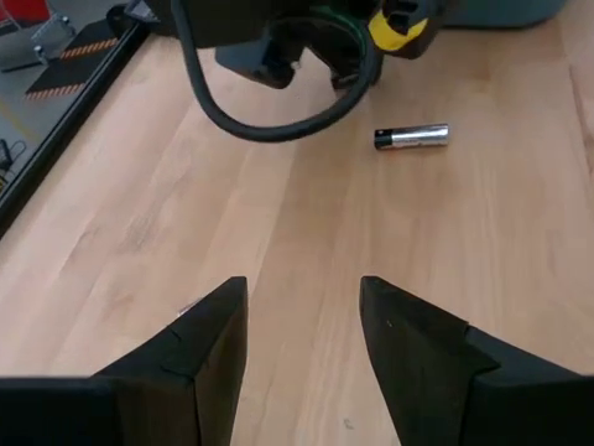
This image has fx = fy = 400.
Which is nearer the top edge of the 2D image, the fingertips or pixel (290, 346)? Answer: the fingertips
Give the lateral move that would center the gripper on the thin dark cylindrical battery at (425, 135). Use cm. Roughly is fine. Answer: right by 9
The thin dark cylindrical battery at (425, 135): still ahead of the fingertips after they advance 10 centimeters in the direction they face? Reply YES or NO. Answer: YES
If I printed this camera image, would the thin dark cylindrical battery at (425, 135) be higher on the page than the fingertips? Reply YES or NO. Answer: YES
